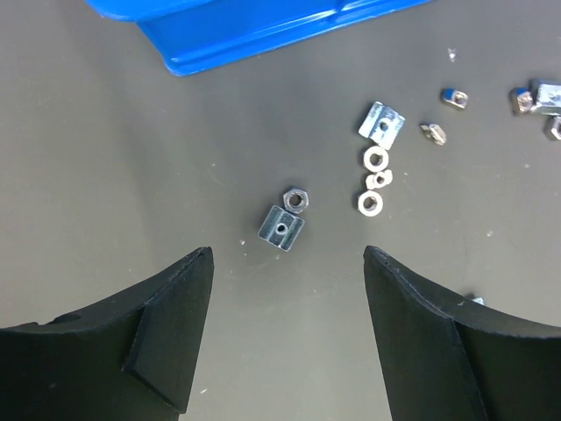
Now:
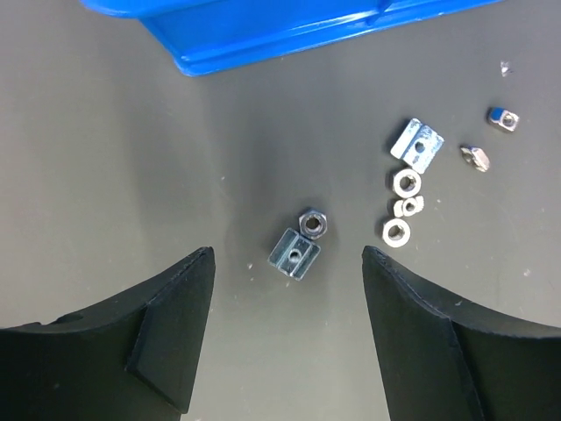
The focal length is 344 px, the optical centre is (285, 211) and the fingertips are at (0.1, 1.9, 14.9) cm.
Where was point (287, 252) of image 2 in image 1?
[275, 226]
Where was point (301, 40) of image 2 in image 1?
[275, 39]
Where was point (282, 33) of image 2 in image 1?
[257, 33]
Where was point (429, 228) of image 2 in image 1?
[399, 198]
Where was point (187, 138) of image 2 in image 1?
[179, 132]
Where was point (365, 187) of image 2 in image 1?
[338, 164]
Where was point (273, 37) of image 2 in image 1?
[249, 37]
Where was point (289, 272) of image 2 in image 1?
[277, 244]
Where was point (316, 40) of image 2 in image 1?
[288, 39]
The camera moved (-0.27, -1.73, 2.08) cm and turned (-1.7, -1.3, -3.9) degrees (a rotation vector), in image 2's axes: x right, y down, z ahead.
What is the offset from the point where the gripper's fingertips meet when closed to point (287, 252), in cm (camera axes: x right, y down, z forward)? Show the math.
Same point in image 1: (275, 226)
Lens distortion: small
Without the rotation = (275, 226) rotated by (1.7, 1.3, 3.9) degrees = (282, 215)
Parallax in y = 215 - 252 = -37 px
Pixels from centre = 215 - 211 = 4 px
Depth = (focal length * move down - pixels from centre * move ahead) / parallax = (344 * (-1.73) - 4 * 2.08) / (-37) = (-595.12 - 8.32) / (-37) = -603.44 / (-37) = 16.3 cm
Right of the camera = (x - centre x) * depth / focal length = (287 - 285) * 16.3 / 344 = 0.1 cm
Down from the camera = (y - centre y) * depth / focal length = (252 - 211) * 16.3 / 344 = 1.9 cm
Offset = (right, down, depth) - fingertips = (0.1, 1.9, 16.3) - (0.1, 1.9, 14.9) = (0.0, 0.0, 1.4) cm
Between the fingers? maybe
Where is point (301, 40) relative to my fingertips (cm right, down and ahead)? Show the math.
Same point in image 1: (275, 39)
Lens distortion: small
Without the rotation = (275, 39) rotated by (1.7, 1.3, 3.9) degrees = (295, 26)
Parallax in y = 26 - 40 = -14 px
Pixels from centre = 26 - 211 = -185 px
Depth = (focal length * move down - pixels from centre * move ahead) / parallax = (344 * (-1.73) - (-185) * 2.08) / (-14) = (-595.12 - (-384.8)) / (-14) = -210.32 / (-14) = 15.0 cm
Right of the camera = (x - centre x) * depth / focal length = (301 - 285) * 15.0 / 344 = 0.7 cm
Down from the camera = (y - centre y) * depth / focal length = (40 - 211) * 15.0 / 344 = -7.5 cm
Offset = (right, down, depth) - fingertips = (0.7, -7.5, 15.0) - (0.1, 1.9, 14.9) = (0.6, -9.4, 0.1) cm
Between the fingers? no
